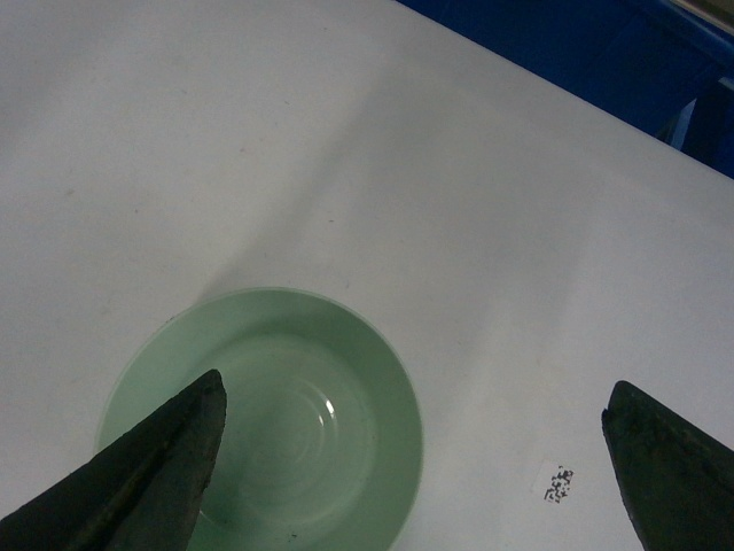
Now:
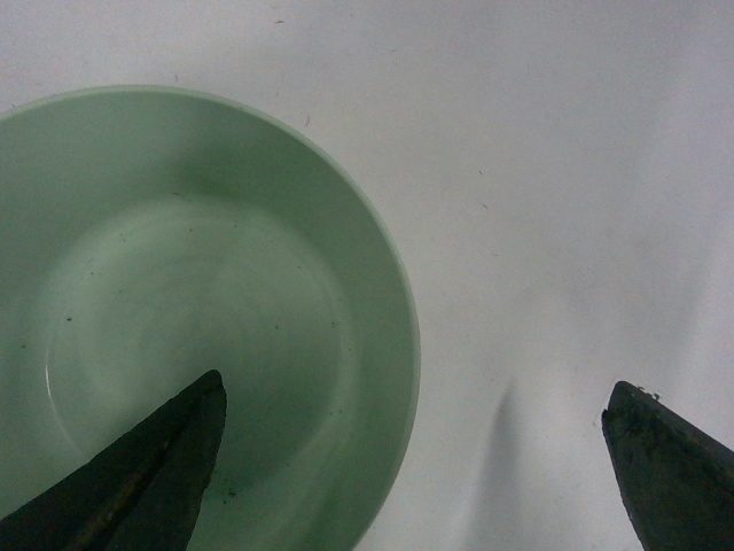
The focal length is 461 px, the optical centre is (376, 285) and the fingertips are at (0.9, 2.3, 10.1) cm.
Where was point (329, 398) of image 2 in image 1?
[359, 472]
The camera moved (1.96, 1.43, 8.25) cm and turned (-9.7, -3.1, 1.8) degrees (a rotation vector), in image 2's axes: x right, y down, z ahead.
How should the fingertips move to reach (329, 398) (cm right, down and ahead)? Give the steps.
In image 1: (359, 472)
Lens distortion: small
With the camera's turn undone = (359, 472) rotated by (9.7, 3.1, -1.8) degrees = (389, 386)
Shift in x = 389 - 329 = 60 px
Pixels from centre = 389 - 376 = 13 px
Depth = (focal length * move right - pixels from centre * move ahead) / shift = (461 * 1.96 - 13 * 8.25) / 60 = (903.56 - 107.25) / 60 = 796.31 / 60 = 13.3 cm
Right of the camera = (x - centre x) * depth / focal length = (329 - 376) * 13.3 / 461 = -1.4 cm
Down from the camera = (y - centre y) * depth / focal length = (398 - 285) * 13.3 / 461 = 3.3 cm
From the fingertips = (right, down, depth) - fingertips = (-1.4, 3.3, 13.3) - (0.9, 2.3, 10.1) = (-2.3, 1.0, 3.2) cm
Between the fingers? no
